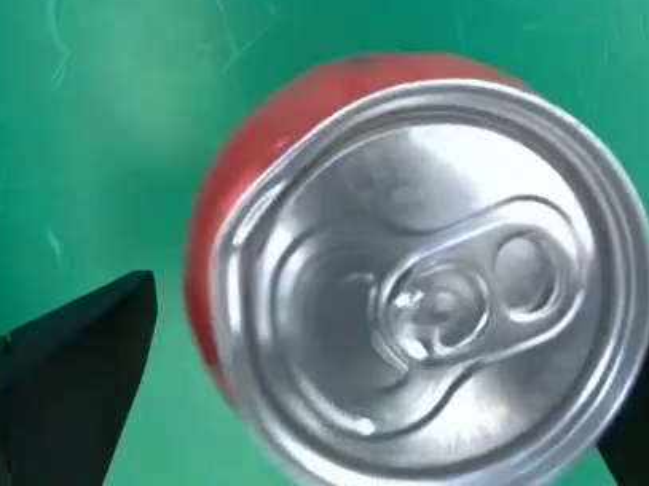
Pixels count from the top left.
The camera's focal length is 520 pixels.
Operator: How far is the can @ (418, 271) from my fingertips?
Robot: Distance is 1.5 inches.
